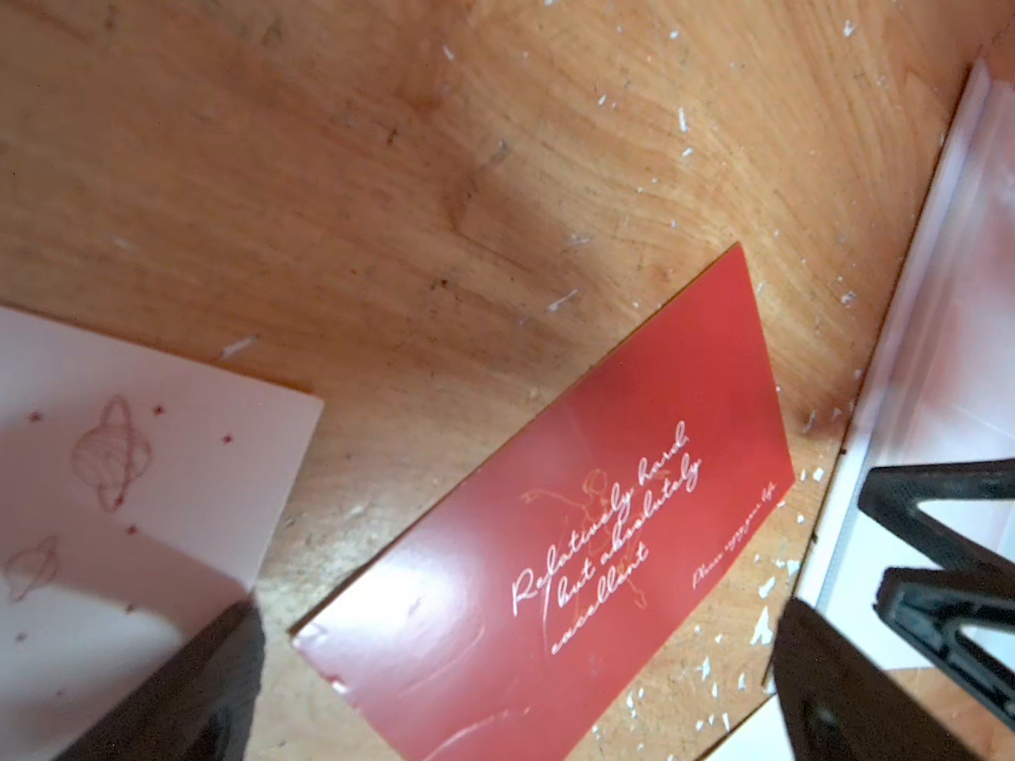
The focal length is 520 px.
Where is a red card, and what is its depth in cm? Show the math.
Pixel: (509, 615)
Edge pixels: (386, 740), (774, 385)
Apparent size = sqrt((774 - 386)^2 + (740 - 385)^2) = 526 px
Physical size ≈ 14.0 cm
Depth = focal length * physical size / apparent size = 520 * 14.0 / 526 = 13.8 cm
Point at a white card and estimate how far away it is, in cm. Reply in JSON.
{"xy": [29, 482], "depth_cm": 7.4}
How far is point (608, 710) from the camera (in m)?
0.15
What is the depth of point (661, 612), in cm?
15.7
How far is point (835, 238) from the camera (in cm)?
16.9
